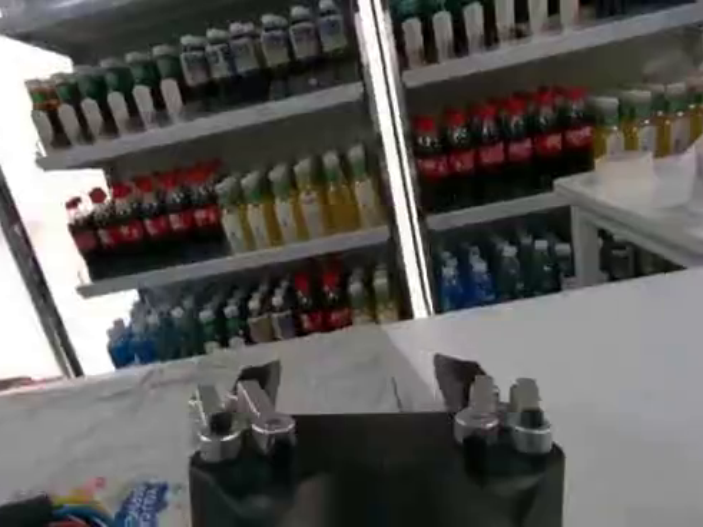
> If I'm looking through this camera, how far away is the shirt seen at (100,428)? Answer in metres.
0.418 metres
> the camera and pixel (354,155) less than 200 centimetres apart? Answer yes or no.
yes
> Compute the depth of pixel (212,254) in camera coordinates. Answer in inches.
51.1 inches
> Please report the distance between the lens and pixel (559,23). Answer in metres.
1.137 metres
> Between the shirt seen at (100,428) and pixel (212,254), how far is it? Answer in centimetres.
90.9 centimetres
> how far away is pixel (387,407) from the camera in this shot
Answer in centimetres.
36.1 centimetres
